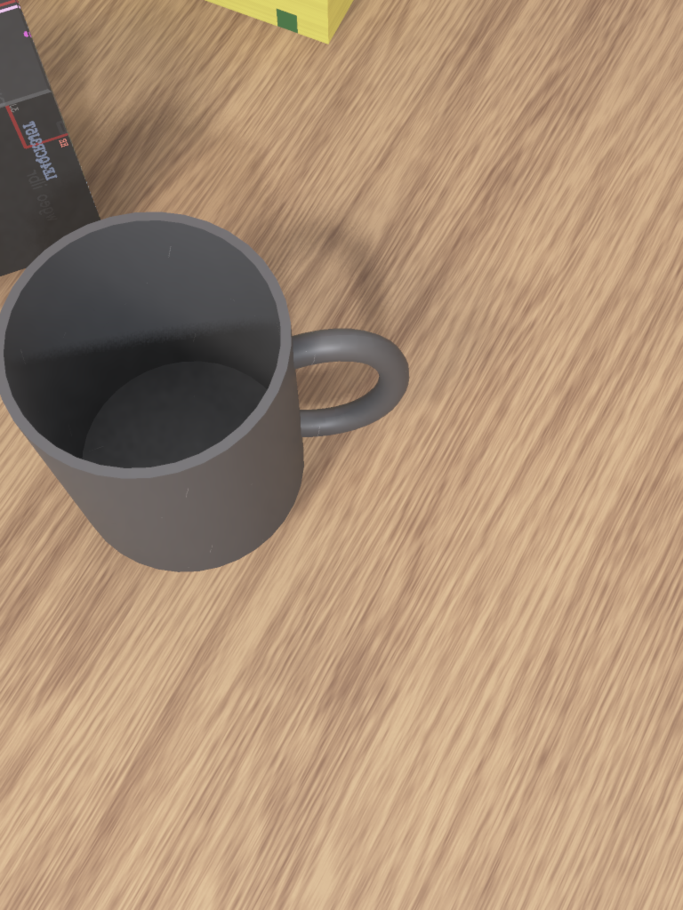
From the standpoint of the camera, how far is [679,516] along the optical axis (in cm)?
38.7

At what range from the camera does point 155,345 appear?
0.389 m

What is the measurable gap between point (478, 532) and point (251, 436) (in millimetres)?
121

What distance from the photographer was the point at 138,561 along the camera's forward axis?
1.243ft

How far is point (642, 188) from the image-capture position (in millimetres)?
438

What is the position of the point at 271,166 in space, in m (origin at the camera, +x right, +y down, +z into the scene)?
(-0.029, -0.120, 0.442)

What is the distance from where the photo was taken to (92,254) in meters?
0.325

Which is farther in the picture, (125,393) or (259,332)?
(125,393)

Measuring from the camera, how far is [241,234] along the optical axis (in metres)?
0.431

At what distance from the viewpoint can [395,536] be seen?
38.5 cm

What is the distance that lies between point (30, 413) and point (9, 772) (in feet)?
0.411

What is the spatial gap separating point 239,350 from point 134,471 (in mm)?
108

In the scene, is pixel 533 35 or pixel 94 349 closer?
pixel 94 349

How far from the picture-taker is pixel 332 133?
44.8cm

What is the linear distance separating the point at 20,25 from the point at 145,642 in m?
0.213

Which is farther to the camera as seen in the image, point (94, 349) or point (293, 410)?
point (94, 349)

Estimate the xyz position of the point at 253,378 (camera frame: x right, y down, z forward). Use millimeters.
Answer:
(-33, -29, 403)
